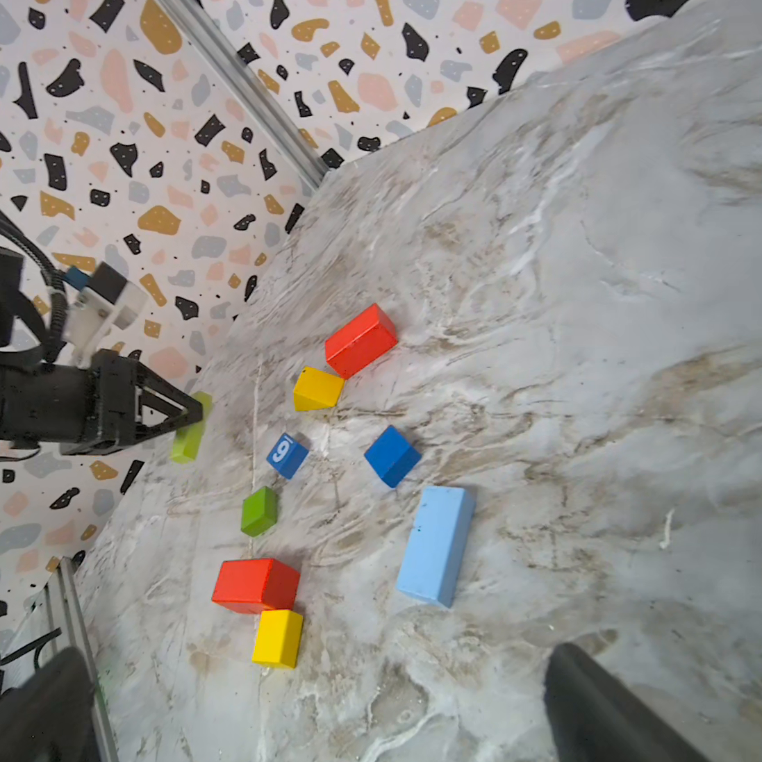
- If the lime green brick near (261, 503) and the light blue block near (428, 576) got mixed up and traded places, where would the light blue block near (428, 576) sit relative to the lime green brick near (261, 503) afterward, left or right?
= left
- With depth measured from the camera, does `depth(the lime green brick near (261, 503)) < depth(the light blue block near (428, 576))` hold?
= no
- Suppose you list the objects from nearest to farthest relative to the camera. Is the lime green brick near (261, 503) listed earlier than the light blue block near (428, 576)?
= no
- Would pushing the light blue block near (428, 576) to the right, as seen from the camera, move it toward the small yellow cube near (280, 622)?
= no
